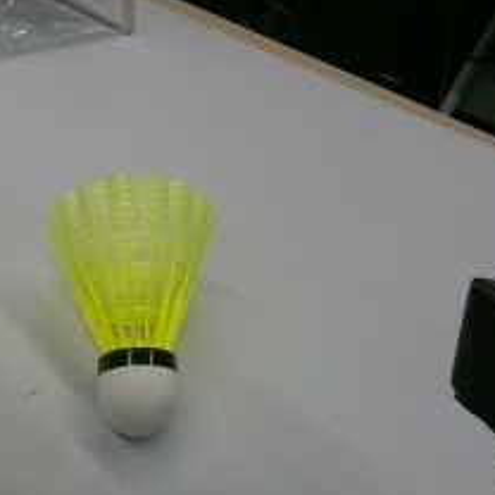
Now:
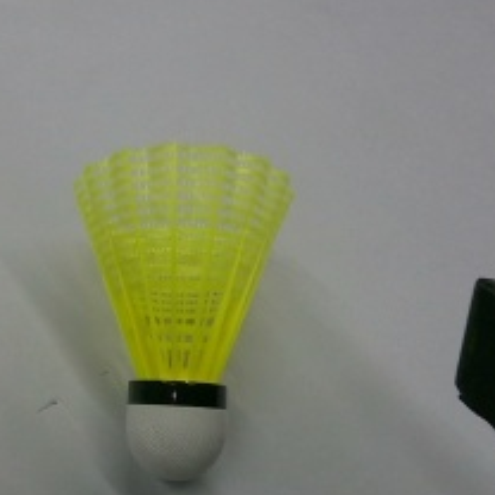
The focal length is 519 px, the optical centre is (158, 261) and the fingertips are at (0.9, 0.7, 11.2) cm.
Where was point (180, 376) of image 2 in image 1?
[139, 344]
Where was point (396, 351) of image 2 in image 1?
[318, 346]
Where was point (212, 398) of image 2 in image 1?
[167, 362]
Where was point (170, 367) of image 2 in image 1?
[130, 339]
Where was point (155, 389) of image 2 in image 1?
[119, 357]
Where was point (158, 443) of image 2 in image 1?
[125, 395]
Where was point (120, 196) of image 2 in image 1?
[85, 215]
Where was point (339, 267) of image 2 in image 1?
[262, 288]
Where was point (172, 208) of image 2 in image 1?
[125, 219]
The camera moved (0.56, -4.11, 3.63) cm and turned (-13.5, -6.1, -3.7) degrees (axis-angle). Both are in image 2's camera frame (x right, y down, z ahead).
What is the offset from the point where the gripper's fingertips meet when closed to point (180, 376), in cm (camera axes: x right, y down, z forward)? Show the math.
In image 1: (139, 344)
Lens distortion: small
With the camera's turn undone = (139, 344) rotated by (13.5, 6.1, 3.7) degrees = (193, 221)
Shift in y = 221 − 376 = -155 px
Pixels from centre = 221 − 261 = -40 px
Depth = (focal length × move down − pixels from centre × move ahead) ÷ shift = (519 × (-4.11) − (-40) × 3.63) ÷ (-155) = (-2133.09 − (-145.2)) ÷ (-155) = -1987.89 ÷ (-155) = 12.8 cm
Right of the camera = (x − centre x) × depth ÷ focal length = (180 − 158) × 12.8 ÷ 519 = 0.5 cm
Down from the camera = (y − centre y) × depth ÷ focal length = (376 − 261) × 12.8 ÷ 519 = 2.8 cm
Offset = (right, down, depth) − fingertips = (0.5, 2.8, 12.8) − (0.9, 0.7, 11.2) = (-0.4, 2.1, 1.6) cm
Between the fingers? no
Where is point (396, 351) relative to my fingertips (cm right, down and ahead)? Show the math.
In image 1: (318, 346)
Lens distortion: small
With the camera's turn undone = (318, 346) rotated by (13.5, 6.1, 3.7) degrees = (376, 236)
Shift in y = 236 − 351 = -115 px
Pixels from centre = 236 − 261 = -25 px
Depth = (focal length × move down − pixels from centre × move ahead) ÷ shift = (519 × (-4.11) − (-25) × 3.63) ÷ (-115) = (-2133.09 − (-90.75)) ÷ (-115) = -2042.34 ÷ (-115) = 17.8 cm
Right of the camera = (x − centre x) × depth ÷ focal length = (396 − 158) × 17.8 ÷ 519 = 8.2 cm
Down from the camera = (y − centre y) × depth ÷ focal length = (351 − 261) × 17.8 ÷ 519 = 3.1 cm
Offset = (right, down, depth) − fingertips = (8.2, 3.1, 17.8) − (0.9, 0.7, 11.2) = (7.3, 2.4, 6.6) cm
Between the fingers? no
